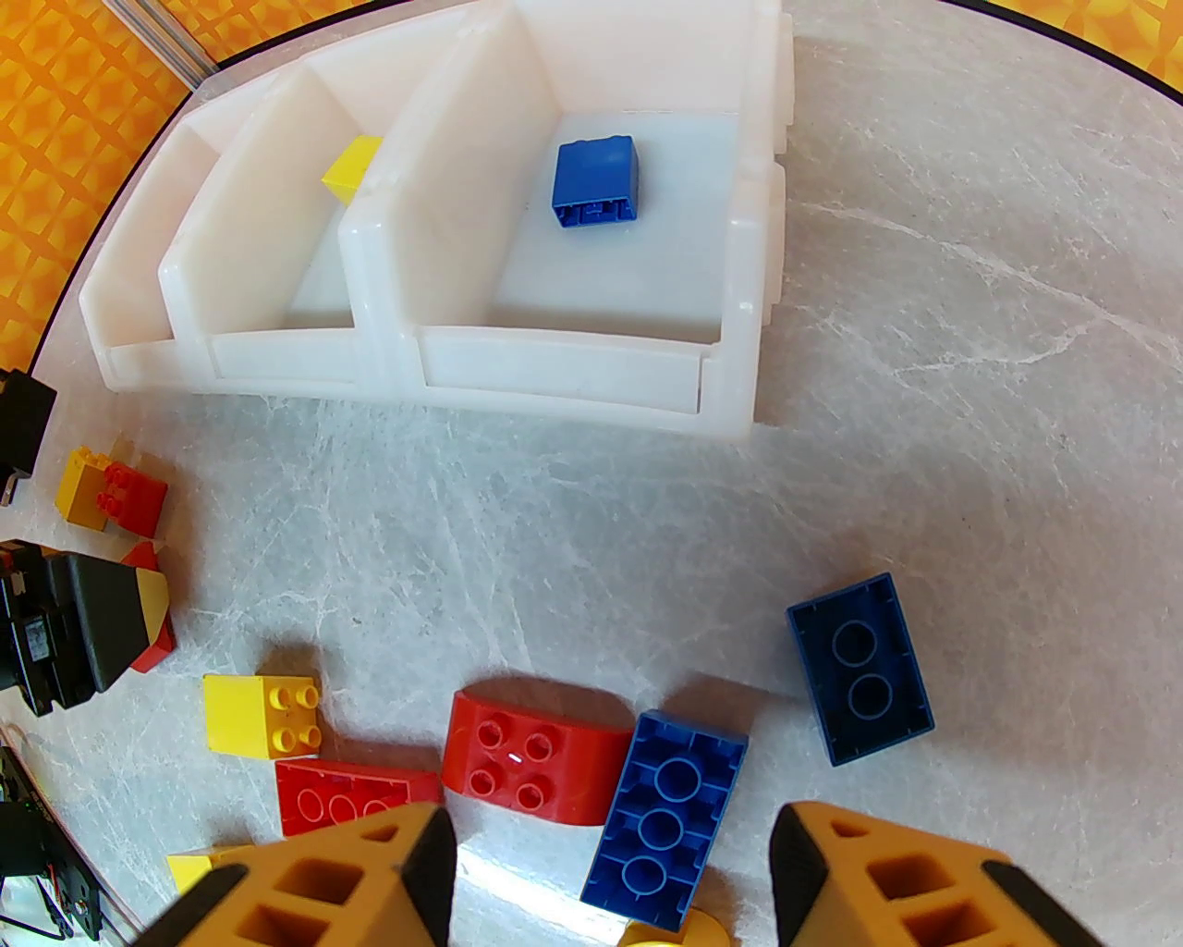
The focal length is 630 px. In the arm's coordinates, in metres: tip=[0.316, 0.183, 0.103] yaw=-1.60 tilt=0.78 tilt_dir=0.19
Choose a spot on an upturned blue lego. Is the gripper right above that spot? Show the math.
Upturned blue lego: at (665, 818)
Where the gripper would land: (668, 758)
Error right in the image ≈ 0.000 m
Error up in the image ≈ -0.019 m
Image right, in the arm's axes = (cos(yaw), sin(yaw)) = (cos(-1.60), sin(-1.60)) = (-0.029, -1.000)
Image up, in the arm's axes = (-sin(yaw), cos(yaw)) = (1.000, -0.029)
Move = error right * image right + error up * image up = 0.000 * (-0.029, -1.000) + (-0.019) * (1.000, -0.029) = (-0.019, 0.001) m
New position = tip + move = (0.316, 0.183) + (-0.019, 0.001) = (0.297, 0.184) m
Distance to move = sqrt((-0.019)^2 + 0.001^2) = 0.019 m
Lined up (within 0.02 m)? 0.019 < 0.02, so yes
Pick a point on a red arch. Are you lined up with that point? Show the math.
Red arch: at (531, 754)
Where the gripper would land: (668, 758)
Error right in the image ≈ -0.040 m
Error up in the image ≈ 0.001 m
Image right, in the arm's axes = (cos(yaw), sin(yaw)) = (cos(-1.60), sin(-1.60)) = (-0.029, -1.000)
Image up, in the arm's axes = (-sin(yaw), cos(yaw)) = (1.000, -0.029)
Move = error right * image right + error up * image up = -0.040 * (-0.029, -1.000) + 0.001 * (1.000, -0.029) = (0.002, 0.040) m
New position = tip + move = (0.316, 0.183) + (0.002, 0.040) = (0.318, 0.223) m
Distance to move = sqrt(0.002^2 + 0.040^2) = 0.040 m
Lined up (within 0.02 m)? 0.040 >= 0.02, so no
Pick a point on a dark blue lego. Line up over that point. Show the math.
Dark blue lego: at (859, 667)
Where the gripper would land: (668, 758)
Error right in the image ≈ 0.055 m
Error up in the image ≈ 0.023 m
Image right, in the arm's axes = (cos(yaw), sin(yaw)) = (cos(-1.60), sin(-1.60)) = (-0.029, -1.000)
Image up, in the arm's axes = (-sin(yaw), cos(yaw)) = (1.000, -0.029)
Move = error right * image right + error up * image up = 0.055 * (-0.029, -1.000) + 0.023 * (1.000, -0.029) = (0.021, -0.056) m
New position = tip + move = (0.316, 0.183) + (0.021, -0.056) = (0.337, 0.127) m
Distance to move = sqrt(0.021^2 + (-0.056)^2) = 0.060 m
Lined up before the move (within 0.02 m)? 0.060 >= 0.02, so no
